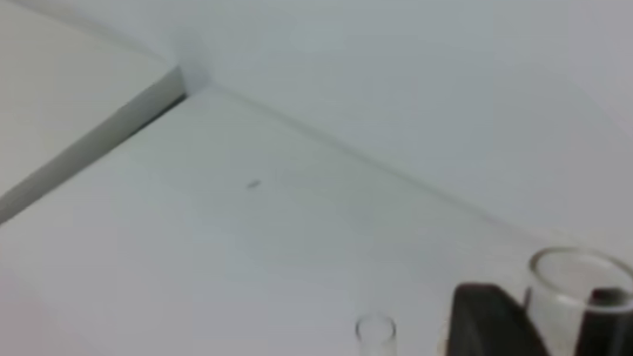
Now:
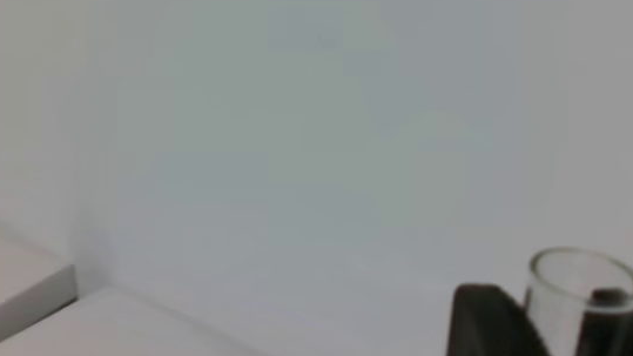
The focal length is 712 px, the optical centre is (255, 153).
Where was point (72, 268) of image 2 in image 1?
[177, 69]
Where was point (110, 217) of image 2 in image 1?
[208, 29]
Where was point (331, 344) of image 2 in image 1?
[392, 129]
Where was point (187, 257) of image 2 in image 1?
[273, 61]
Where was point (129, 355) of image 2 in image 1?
[235, 140]
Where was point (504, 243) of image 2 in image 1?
[526, 51]
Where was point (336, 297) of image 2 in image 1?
[394, 93]
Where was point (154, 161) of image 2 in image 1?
out of view
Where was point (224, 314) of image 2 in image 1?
[307, 105]
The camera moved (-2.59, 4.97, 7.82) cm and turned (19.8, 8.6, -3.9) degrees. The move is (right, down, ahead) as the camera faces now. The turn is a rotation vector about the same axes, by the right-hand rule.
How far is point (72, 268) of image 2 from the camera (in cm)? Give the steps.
In image 1: (177, 69)
Lens distortion: small
Without the rotation = (177, 69) rotated by (-19.8, -8.6, 3.9) degrees = (60, 310)
Shift in y = 310 - 268 = 42 px
Pixels from centre = 310 - 153 = 157 px
Depth = (focal length * move down - pixels from centre * move ahead) / shift = (712 * 4.97 - 157 * 7.82) / 42 = (3538.64 - 1227.74) / 42 = 2310.9 / 42 = 55.0 cm
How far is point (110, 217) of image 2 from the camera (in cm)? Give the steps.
In image 1: (208, 29)
Lens distortion: small
Without the rotation = (208, 29) rotated by (-19.8, -8.6, 3.9) degrees = (98, 271)
Shift in y = 271 - 217 = 54 px
Pixels from centre = 271 - 153 = 118 px
Depth = (focal length * move down - pixels from centre * move ahead) / shift = (712 * 4.97 - 118 * 7.82) / 54 = (3538.64 - 922.76) / 54 = 2615.88 / 54 = 48.4 cm
